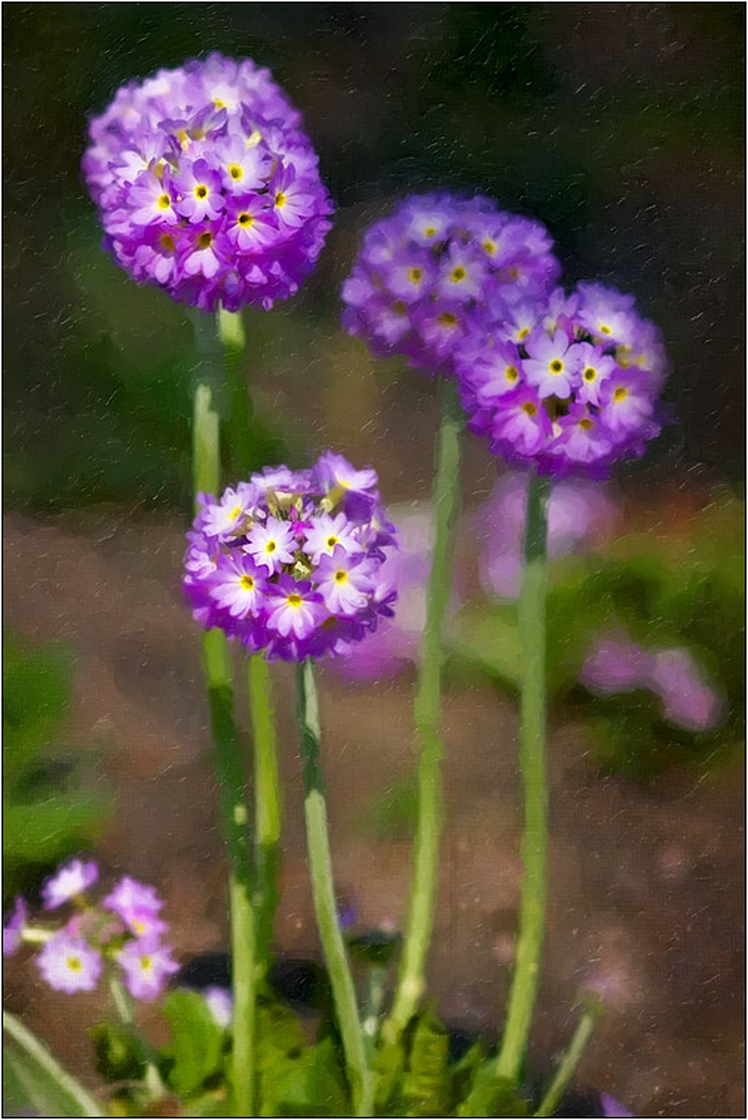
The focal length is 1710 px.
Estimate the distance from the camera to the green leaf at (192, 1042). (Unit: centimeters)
45.4 cm

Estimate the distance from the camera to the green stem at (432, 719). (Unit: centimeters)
45.1 cm

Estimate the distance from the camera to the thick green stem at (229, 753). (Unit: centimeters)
45.0 cm

